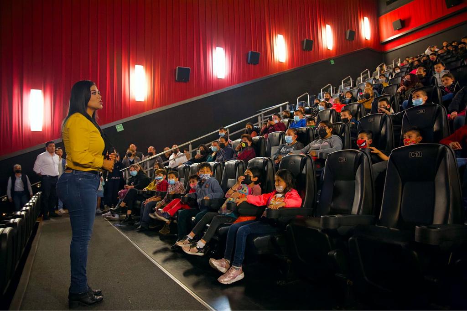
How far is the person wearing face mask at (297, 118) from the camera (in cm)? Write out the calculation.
Edges: (297, 110), (297, 128)
Physical span ≈ 31.0 cm
Span in pixels = 128 − 110 = 18 px
Focal length ≈ 310 px
Distance from the camera = focal length × physical span ÷ span in pixels = 310 × 31.0 ÷ 18 = 533.9 cm
